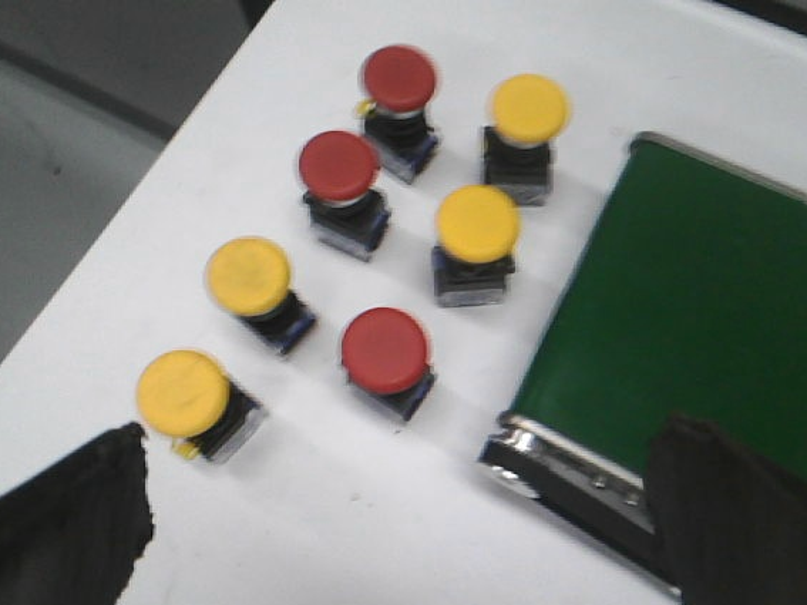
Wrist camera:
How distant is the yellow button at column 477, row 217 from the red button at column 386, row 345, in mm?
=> 72 mm
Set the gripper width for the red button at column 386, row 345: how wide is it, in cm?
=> 3.6 cm
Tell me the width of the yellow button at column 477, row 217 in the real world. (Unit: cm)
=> 3.6 cm
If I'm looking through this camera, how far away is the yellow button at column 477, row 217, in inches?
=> 12.3 in
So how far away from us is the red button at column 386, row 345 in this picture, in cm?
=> 29.2 cm
